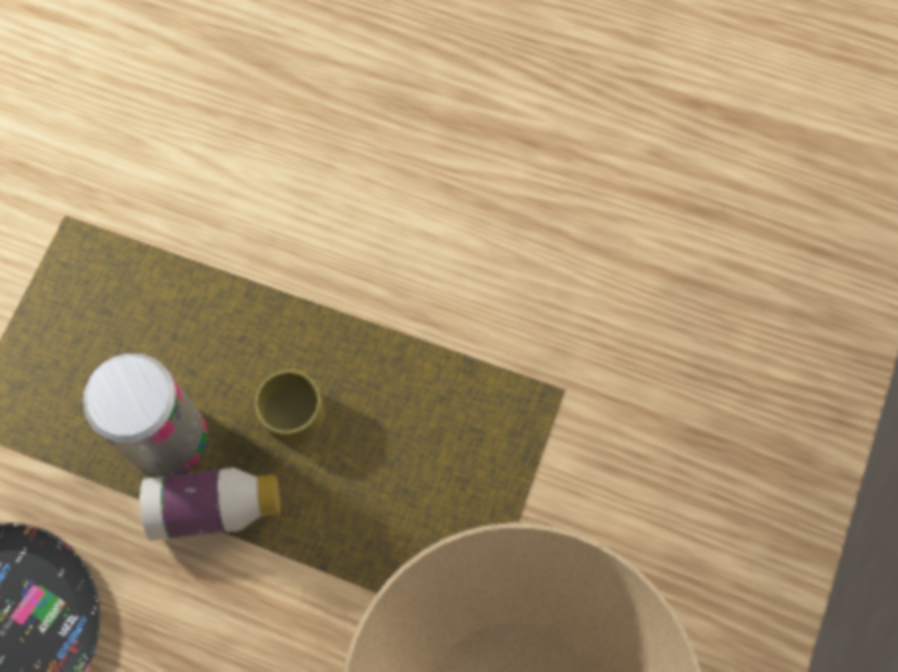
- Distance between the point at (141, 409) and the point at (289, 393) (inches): 6.0
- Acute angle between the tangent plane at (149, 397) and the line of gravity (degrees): 90
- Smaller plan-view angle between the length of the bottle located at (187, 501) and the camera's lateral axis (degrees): 7
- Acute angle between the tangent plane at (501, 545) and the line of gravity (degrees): 14
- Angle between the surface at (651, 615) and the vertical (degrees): 13
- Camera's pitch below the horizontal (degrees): 71
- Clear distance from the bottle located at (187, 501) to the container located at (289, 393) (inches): 1.2
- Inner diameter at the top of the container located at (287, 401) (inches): 1.9
